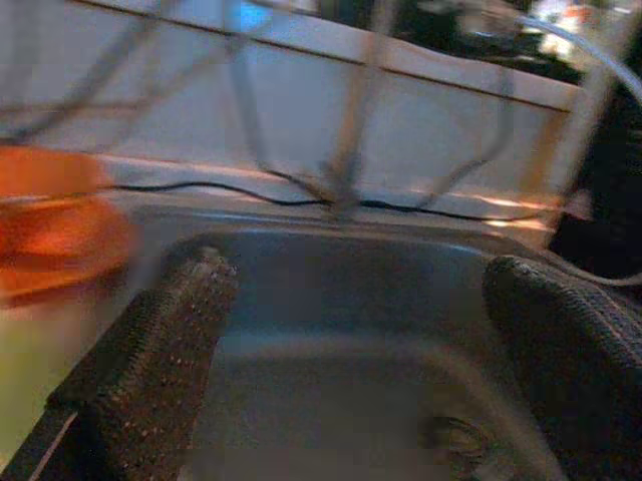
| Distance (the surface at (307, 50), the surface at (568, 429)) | 18.3 inches. |
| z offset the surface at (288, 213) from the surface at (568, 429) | 17.3 inches. |
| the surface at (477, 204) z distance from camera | 25.6 inches. |
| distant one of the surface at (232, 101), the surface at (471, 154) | The surface at (471, 154). |
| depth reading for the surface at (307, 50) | 18.0 inches. |
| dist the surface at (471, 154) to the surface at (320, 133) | 9.8 inches. |
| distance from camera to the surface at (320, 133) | 19.8 inches. |
